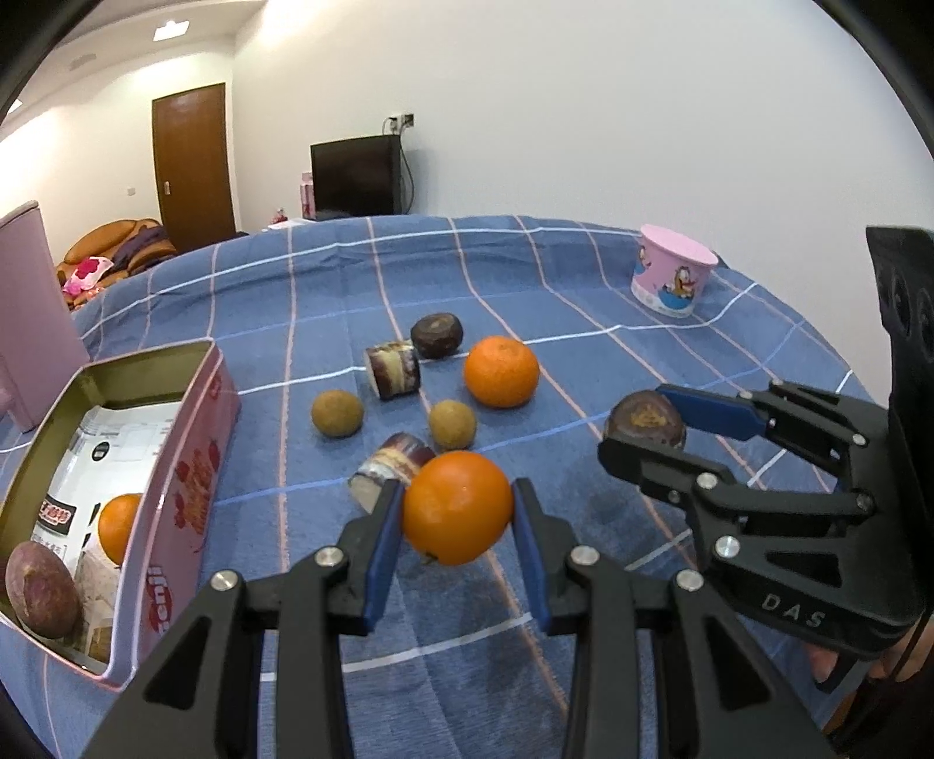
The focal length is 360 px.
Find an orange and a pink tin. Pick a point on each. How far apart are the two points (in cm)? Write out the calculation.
Orange: pixel (459, 501), depth ≈ 10.3 cm
Pink tin: pixel (672, 267), depth ≈ 31.8 cm
Offset in the image plane ≈ 29.2 cm
Depth offset = 31.8 - 10.3 = 21.5 cm
Straight-line distance = sqrt(offset in the image plane^2 + depth offset^2) = sqrt(29.2^2 + 21.5^2) = 36.3 cm
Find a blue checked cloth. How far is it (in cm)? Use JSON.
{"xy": [455, 673], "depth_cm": 10.2}
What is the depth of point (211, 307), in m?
0.29
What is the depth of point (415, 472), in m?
0.14
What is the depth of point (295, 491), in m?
0.16
